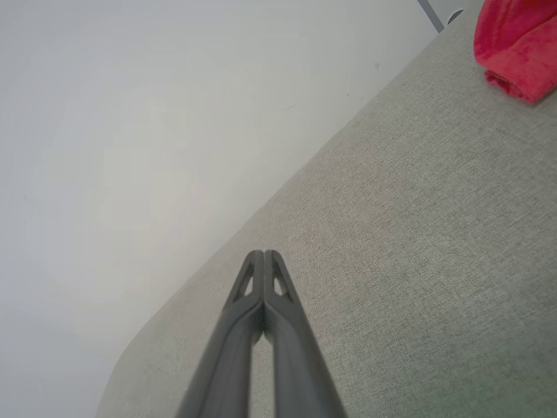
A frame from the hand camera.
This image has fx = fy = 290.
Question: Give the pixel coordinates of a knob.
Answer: I don't see a knob.

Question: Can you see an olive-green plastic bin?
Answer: no

Question: Can you tell me which is farther away, point (533,187) or point (381,260)? Use a full sentence.
Answer: From the camera's viewpoint, the farther of point (533,187) and point (381,260) is point (381,260).

Question: I'm wondering how far the garment at (535,40) is from point (195,293). No need to be exact. Use a full sentence.
Answer: The 3D distance between point (195,293) and the garment at (535,40) comes to 18 inches.

